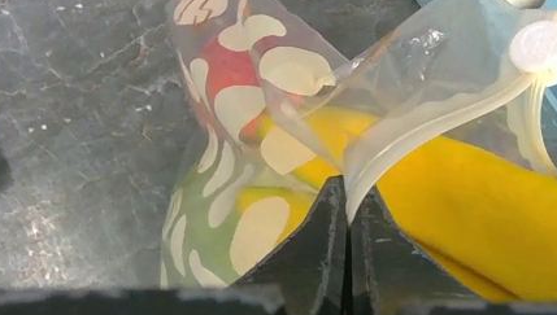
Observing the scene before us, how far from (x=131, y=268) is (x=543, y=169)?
282mm

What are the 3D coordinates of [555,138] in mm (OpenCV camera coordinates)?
(186, -13, 356)

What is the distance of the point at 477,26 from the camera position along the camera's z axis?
14.3 centimetres

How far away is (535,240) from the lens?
0.127 meters

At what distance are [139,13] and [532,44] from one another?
0.287 metres

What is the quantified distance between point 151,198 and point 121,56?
92 millimetres

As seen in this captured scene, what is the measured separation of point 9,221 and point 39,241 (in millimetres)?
20

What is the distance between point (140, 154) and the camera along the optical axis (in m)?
0.368

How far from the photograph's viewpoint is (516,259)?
0.429 ft

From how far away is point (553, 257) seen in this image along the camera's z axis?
122mm

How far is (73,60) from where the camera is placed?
1.184 ft

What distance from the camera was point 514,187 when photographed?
13.8 centimetres

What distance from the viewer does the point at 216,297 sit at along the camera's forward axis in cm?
3.6

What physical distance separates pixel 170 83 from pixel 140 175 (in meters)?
0.061

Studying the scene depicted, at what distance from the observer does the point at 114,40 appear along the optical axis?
365mm

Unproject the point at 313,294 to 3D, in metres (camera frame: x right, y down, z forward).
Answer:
(0.005, 0.019, 0.078)

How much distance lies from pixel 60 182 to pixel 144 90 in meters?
0.074

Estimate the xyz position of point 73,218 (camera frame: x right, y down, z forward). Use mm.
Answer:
(-122, 36, 361)
